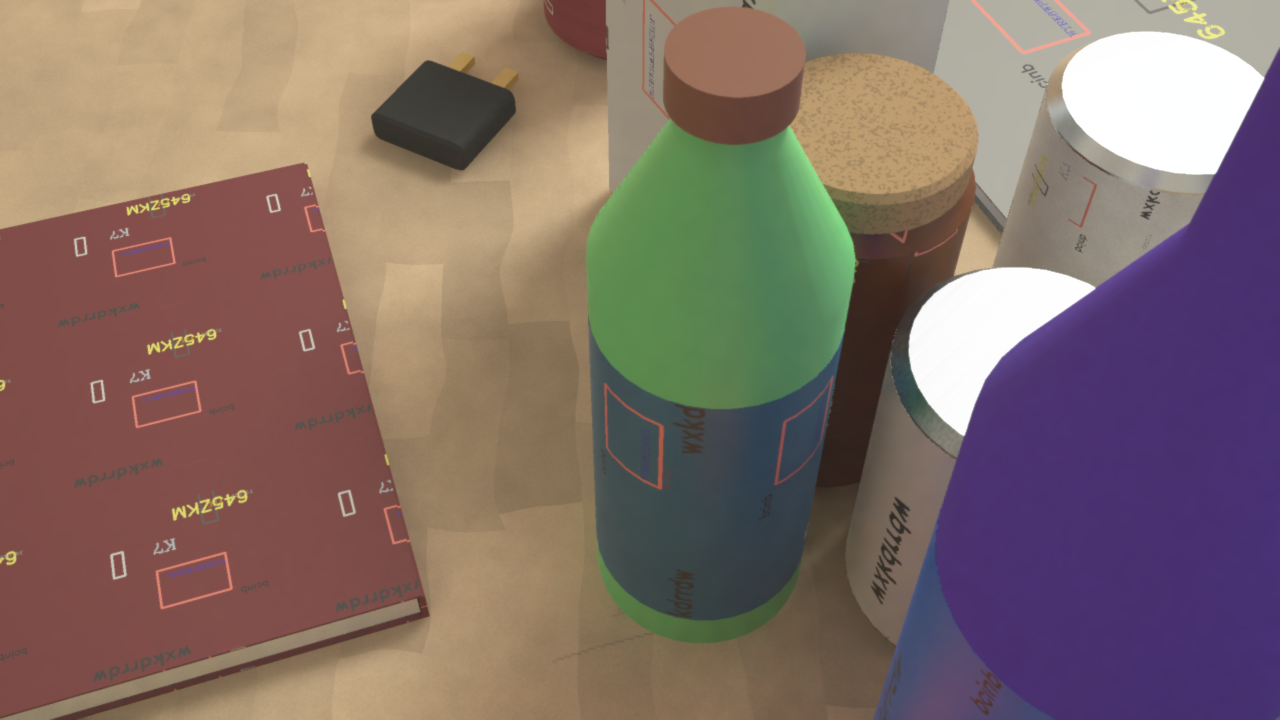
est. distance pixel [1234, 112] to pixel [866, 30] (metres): 0.117
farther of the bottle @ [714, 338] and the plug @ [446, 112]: plug
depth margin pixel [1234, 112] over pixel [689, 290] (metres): 0.108
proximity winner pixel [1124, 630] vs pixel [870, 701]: pixel [1124, 630]
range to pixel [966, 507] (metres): 0.253
